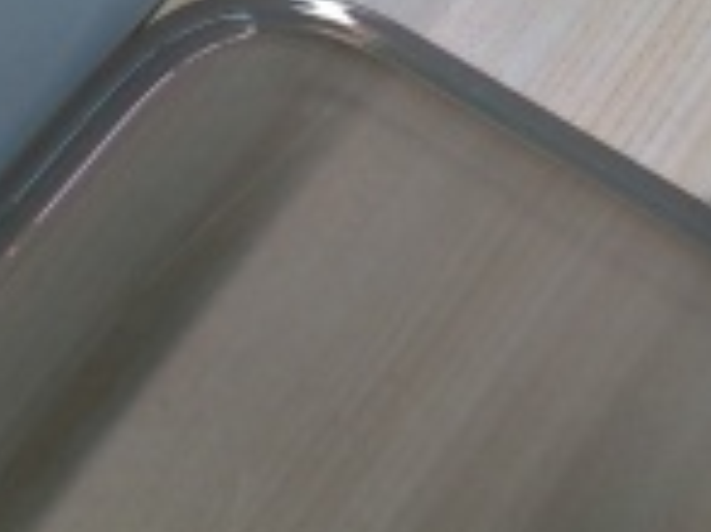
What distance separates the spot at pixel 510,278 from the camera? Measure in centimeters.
approximately 16.7 cm

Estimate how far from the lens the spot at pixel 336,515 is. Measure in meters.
approximately 0.158 m

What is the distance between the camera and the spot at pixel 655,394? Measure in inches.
approximately 6.3 in

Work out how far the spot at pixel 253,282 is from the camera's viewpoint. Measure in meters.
approximately 0.171 m

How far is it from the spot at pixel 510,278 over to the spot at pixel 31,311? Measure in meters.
approximately 0.078 m

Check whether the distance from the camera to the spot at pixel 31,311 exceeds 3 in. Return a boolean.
true

